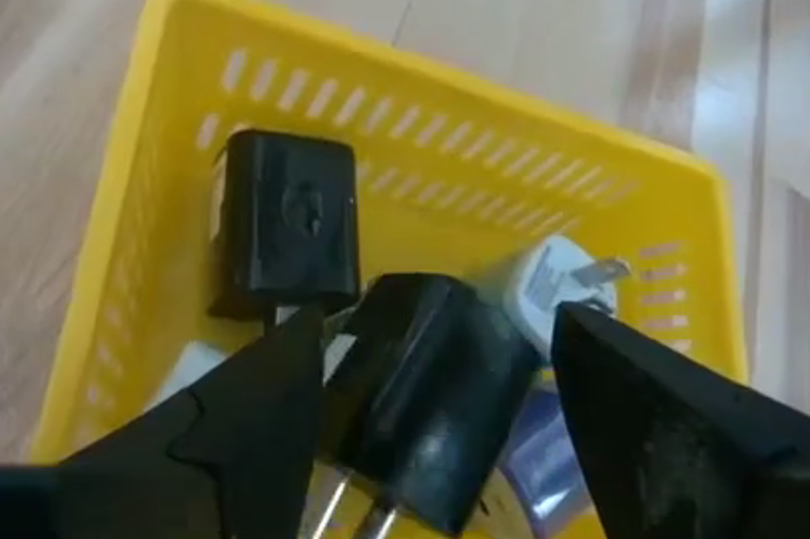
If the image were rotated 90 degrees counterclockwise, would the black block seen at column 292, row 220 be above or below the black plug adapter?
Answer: Below
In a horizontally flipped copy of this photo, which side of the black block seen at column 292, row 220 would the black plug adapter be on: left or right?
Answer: Left
